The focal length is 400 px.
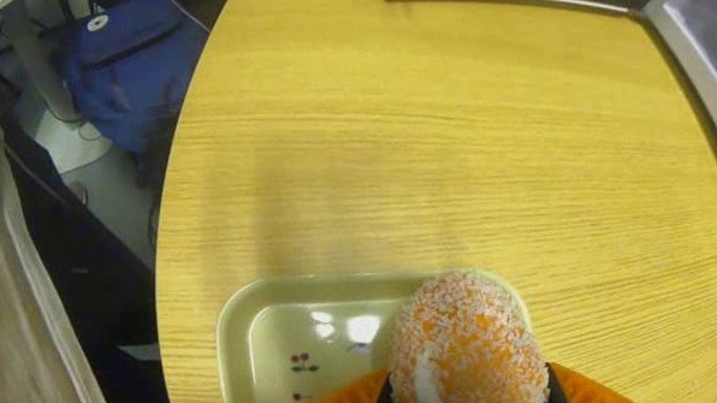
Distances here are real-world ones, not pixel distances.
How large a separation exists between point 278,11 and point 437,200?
214mm

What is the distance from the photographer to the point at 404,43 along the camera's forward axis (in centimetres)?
26.4

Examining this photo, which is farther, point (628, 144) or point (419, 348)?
point (628, 144)

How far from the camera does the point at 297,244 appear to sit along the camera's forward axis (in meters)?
0.20

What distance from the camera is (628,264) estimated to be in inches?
7.99

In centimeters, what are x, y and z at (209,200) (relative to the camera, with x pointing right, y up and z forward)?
(-8.4, 0.1, 20.5)

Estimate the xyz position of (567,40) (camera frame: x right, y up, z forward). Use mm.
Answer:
(183, 176, 291)

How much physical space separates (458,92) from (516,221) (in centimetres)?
11.0

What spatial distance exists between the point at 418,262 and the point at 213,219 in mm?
114

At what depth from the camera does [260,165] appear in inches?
8.48

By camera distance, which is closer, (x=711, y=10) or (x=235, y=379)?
(x=235, y=379)

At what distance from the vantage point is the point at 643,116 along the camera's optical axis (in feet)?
0.86

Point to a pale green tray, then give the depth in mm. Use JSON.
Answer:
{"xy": [274, 350], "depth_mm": 177}

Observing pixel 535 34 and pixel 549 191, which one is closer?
pixel 549 191

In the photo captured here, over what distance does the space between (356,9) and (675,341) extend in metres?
0.38

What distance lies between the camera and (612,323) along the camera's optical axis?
18.6cm

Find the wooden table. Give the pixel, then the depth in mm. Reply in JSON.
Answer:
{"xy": [443, 144], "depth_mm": 229}

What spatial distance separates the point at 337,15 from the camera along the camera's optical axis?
0.27m

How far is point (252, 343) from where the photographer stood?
17.9 cm
